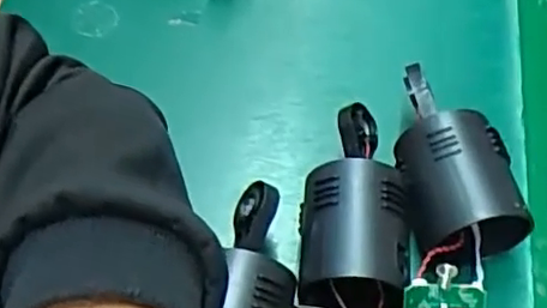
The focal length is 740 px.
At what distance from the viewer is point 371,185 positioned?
356 mm

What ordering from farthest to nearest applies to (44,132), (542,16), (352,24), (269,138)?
(542,16)
(352,24)
(269,138)
(44,132)

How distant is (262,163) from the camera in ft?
1.40

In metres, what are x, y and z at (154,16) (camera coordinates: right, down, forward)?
(-0.077, -0.089, 0.477)

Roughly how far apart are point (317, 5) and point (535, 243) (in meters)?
0.21

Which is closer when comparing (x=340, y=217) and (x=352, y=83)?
(x=340, y=217)

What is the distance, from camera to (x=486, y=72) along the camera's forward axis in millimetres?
480

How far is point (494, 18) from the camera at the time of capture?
1.628 ft

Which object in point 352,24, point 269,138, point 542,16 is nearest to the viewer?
point 269,138

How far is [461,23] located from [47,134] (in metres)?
0.31

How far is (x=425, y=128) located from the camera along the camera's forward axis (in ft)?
1.23

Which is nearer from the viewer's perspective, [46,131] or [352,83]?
[46,131]

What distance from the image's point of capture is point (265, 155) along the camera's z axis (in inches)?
16.84

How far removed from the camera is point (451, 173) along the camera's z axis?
0.36 meters

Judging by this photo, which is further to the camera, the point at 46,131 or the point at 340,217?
the point at 340,217

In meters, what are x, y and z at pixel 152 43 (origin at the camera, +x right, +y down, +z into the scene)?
(-0.076, -0.070, 0.467)

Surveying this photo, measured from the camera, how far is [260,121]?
1.424 ft

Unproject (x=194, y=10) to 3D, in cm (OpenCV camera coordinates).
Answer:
(-5.1, -9.4, 48.2)

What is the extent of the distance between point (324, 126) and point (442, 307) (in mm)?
143

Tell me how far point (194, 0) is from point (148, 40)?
0.04 metres

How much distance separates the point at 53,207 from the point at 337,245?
0.14 metres

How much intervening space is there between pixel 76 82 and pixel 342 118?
14.2 cm

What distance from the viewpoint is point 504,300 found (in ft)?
1.26
